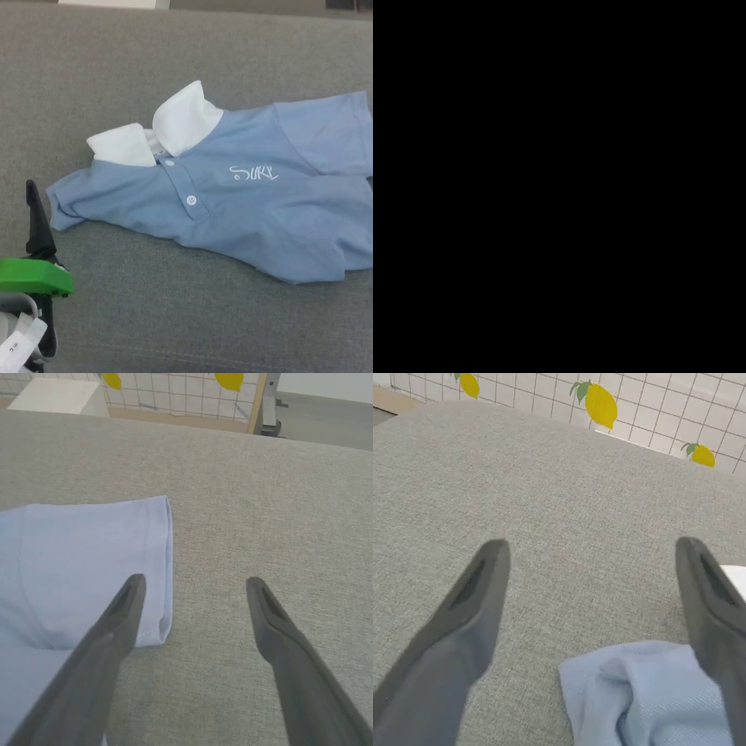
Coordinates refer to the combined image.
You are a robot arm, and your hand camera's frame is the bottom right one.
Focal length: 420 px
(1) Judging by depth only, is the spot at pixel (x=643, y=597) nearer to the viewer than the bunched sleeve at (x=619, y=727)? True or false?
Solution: false
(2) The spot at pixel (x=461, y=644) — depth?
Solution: 8.1 cm.
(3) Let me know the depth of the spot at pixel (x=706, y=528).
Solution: Approximately 32.1 cm.
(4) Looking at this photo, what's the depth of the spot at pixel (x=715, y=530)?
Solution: 32.1 cm from the camera.
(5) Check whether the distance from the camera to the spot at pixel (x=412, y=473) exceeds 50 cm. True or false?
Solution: false
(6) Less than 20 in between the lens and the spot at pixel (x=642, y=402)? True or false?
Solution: false
